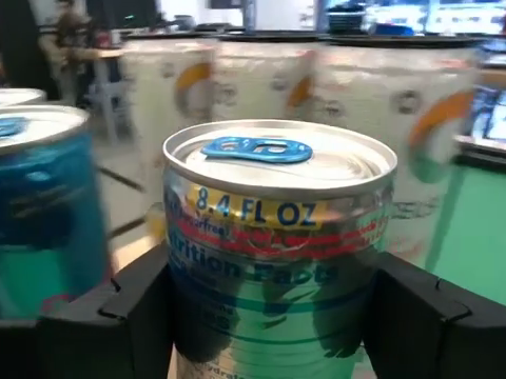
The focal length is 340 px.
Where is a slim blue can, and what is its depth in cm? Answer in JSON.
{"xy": [276, 242], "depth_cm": 6.4}
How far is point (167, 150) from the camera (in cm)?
7.6
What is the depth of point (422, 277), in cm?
7.5
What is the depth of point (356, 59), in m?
0.11
